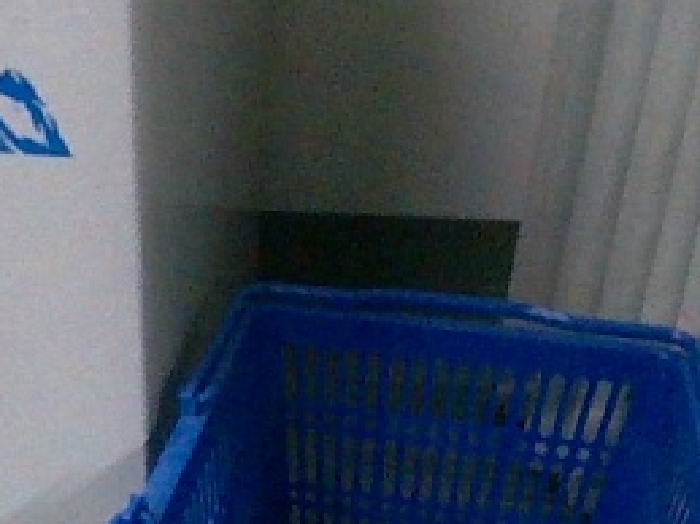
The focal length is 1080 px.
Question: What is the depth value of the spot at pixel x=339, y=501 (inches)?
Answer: 33.2 in

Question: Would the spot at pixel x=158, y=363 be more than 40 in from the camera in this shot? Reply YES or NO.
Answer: NO

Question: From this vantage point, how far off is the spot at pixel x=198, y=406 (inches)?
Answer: 26.6 in

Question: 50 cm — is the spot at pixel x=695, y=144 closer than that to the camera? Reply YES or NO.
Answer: NO

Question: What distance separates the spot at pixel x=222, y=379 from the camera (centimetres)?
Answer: 70.6 cm

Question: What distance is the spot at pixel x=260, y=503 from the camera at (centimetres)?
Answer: 78.1 cm

